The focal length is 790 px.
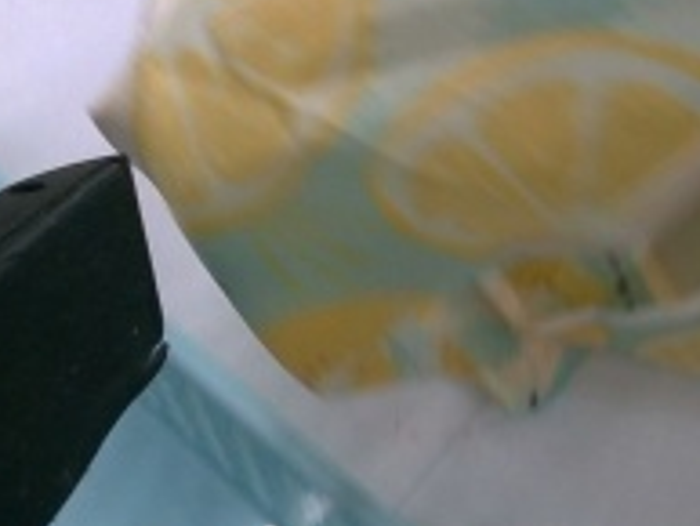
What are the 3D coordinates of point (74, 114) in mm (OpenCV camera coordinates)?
(-101, -56, 316)

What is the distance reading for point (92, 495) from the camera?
0.244m

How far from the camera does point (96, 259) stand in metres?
0.082

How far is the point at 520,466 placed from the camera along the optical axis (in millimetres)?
241

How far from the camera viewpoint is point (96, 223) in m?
0.082

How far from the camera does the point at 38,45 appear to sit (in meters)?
0.336

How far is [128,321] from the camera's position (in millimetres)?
87

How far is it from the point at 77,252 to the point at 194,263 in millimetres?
209

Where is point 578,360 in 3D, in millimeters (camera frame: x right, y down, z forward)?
(77, 33, 256)

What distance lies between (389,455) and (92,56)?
19.8 cm

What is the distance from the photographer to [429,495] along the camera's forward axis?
9.42 inches

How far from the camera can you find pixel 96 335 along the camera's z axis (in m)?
0.082

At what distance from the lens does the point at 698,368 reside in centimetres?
24.8

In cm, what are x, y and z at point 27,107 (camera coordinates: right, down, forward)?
(-11.9, -5.9, 32.1)
